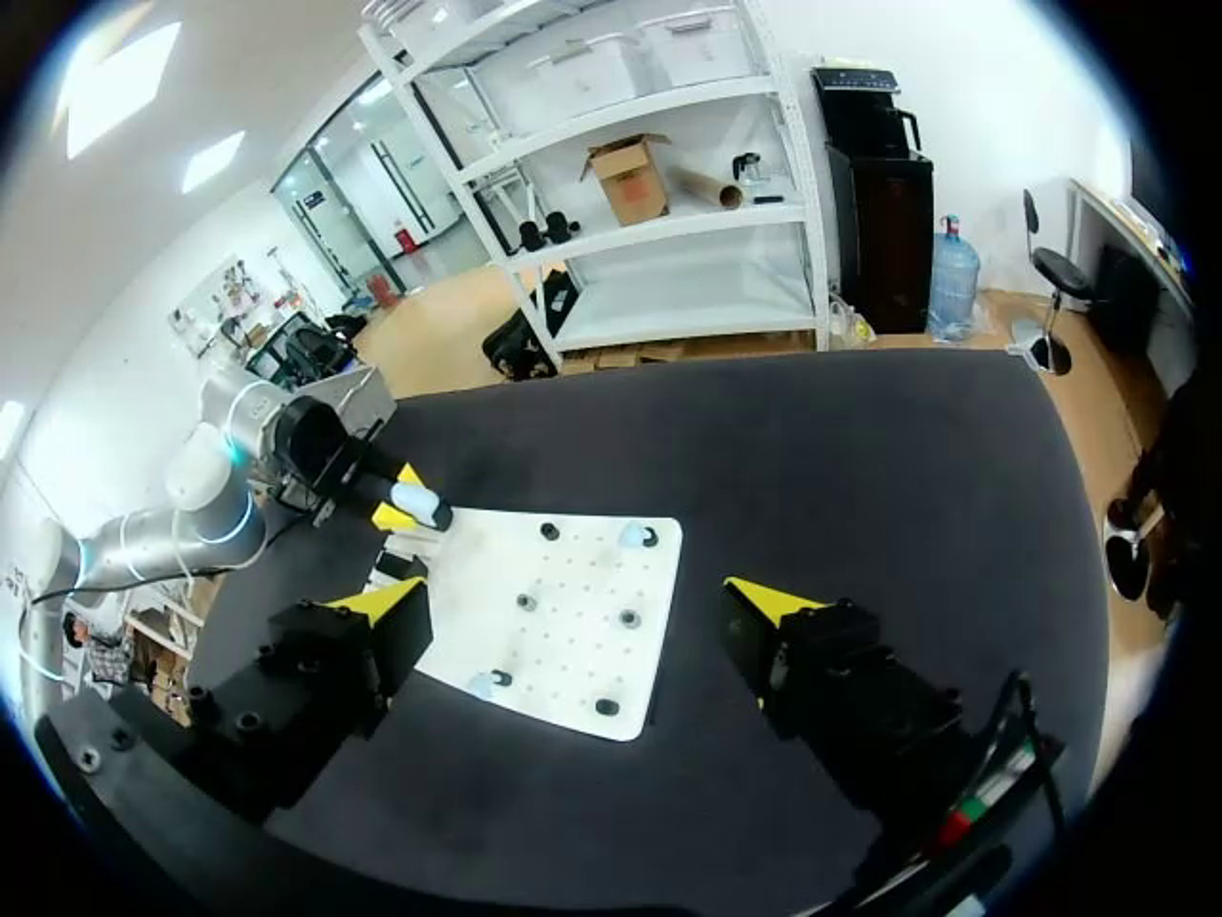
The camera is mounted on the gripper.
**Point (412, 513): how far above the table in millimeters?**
43mm

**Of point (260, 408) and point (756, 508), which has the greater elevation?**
point (260, 408)

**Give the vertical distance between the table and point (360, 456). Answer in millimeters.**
79mm

